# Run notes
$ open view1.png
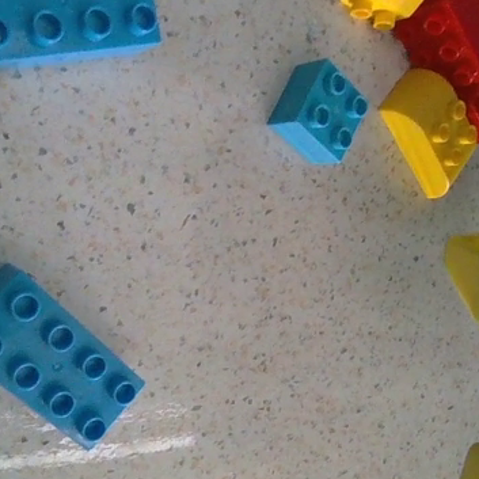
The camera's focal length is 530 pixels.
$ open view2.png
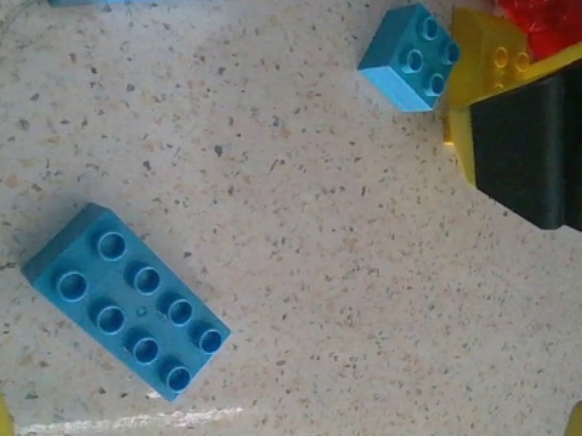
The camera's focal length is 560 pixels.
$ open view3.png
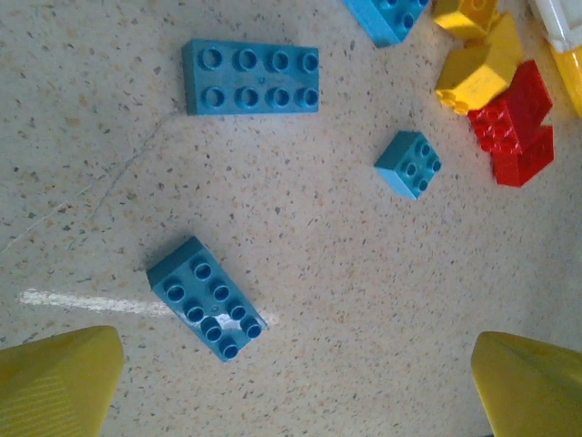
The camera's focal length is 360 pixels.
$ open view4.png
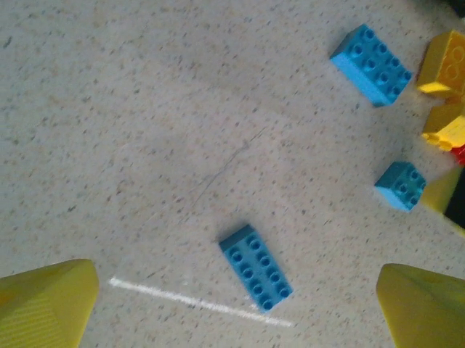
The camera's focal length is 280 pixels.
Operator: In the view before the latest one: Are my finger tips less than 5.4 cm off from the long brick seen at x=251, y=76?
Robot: no
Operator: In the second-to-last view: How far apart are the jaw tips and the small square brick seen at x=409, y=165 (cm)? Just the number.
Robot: 15.8
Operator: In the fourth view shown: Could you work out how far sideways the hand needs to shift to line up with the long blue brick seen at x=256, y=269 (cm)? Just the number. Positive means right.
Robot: 1.5
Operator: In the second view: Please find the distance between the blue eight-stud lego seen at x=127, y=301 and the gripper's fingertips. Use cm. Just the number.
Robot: 9.6
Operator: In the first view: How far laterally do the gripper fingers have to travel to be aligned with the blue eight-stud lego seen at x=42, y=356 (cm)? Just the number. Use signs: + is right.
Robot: -5.4
